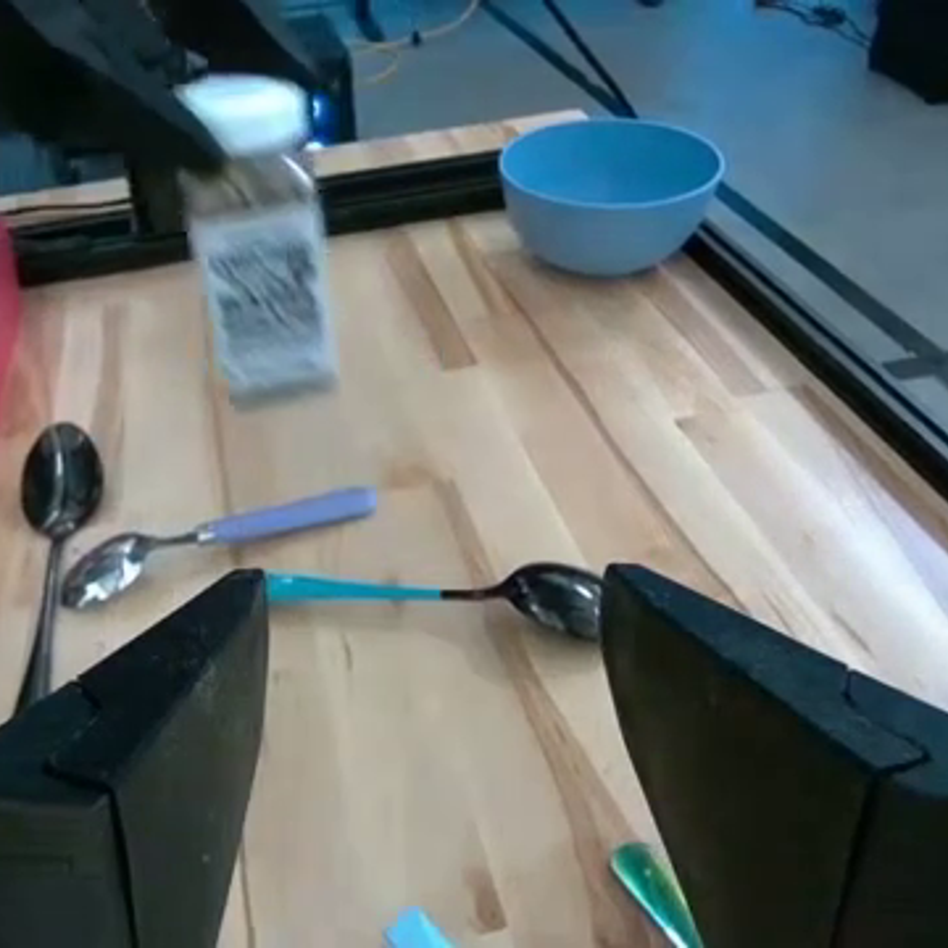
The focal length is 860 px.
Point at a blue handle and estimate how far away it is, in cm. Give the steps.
Position in the image: (343, 504)
Edge pixels: (205, 535), (375, 498)
Span in pixels = √((375 − 205)² + (535 − 498)²) = 174 px
Actual span ≈ 8.7 cm
Depth = focal length × actual span ÷ span in pixels = 860 × 8.7 ÷ 174 = 43.0 cm
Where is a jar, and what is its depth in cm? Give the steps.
Position in the image: (251, 201)
Edge pixels: (235, 75), (276, 391)
Span in pixels = √((276 − 235)² + (391 − 75)²) = 319 px
Actual span ≈ 10.3 cm
Depth = focal length × actual span ÷ span in pixels = 860 × 10.3 ÷ 319 = 27.8 cm
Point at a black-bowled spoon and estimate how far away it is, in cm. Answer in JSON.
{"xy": [64, 477], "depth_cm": 45.1}
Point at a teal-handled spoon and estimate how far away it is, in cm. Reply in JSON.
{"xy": [554, 591], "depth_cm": 37.3}
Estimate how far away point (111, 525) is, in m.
0.451
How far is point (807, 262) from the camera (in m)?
2.279
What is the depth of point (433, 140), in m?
0.787
